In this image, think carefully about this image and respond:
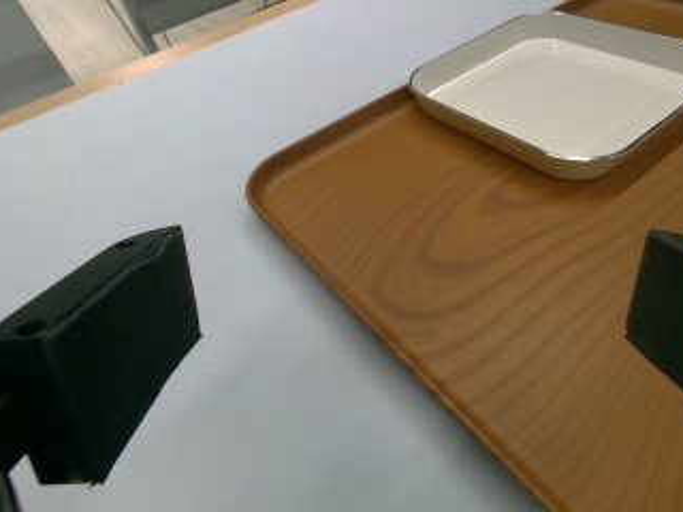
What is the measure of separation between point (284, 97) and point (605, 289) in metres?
0.27

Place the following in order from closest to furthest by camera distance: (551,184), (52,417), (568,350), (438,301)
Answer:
(52,417) < (568,350) < (438,301) < (551,184)

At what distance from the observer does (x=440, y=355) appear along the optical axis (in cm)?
18.4

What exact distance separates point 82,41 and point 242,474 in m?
2.28

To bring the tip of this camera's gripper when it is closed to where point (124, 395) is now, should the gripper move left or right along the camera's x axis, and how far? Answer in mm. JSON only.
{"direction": "left", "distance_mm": 54}

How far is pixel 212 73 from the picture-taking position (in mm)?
414

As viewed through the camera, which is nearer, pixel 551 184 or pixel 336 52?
pixel 551 184

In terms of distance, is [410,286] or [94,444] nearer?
[94,444]

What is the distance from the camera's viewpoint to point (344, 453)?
0.17 m

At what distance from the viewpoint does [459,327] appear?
19.0cm

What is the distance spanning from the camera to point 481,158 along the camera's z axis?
0.26 meters

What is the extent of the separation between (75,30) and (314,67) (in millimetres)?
2182

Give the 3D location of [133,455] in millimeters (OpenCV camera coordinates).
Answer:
(-80, 77, 184)

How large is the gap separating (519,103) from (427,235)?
130 mm

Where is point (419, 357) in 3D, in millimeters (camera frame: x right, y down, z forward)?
(32, 41, 185)

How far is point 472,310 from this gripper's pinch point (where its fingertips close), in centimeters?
9.4

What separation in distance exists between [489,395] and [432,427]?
0.03 metres

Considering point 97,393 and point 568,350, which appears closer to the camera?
point 97,393

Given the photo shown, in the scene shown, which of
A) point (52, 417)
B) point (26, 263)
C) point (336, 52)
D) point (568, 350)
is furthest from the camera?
point (336, 52)

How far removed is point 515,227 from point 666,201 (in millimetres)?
76

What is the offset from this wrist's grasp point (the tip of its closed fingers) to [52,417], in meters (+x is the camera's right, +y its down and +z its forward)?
(-0.058, 0.020, -0.045)

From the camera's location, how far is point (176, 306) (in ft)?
0.30

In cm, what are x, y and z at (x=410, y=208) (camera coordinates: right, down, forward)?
(3.7, -2.6, 24.5)

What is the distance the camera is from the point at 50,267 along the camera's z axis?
27.1cm

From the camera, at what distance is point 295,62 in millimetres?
398

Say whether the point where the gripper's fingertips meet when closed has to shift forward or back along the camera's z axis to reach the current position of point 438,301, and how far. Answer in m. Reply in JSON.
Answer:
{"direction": "forward", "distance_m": 0.091}

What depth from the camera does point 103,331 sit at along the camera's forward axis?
73 millimetres
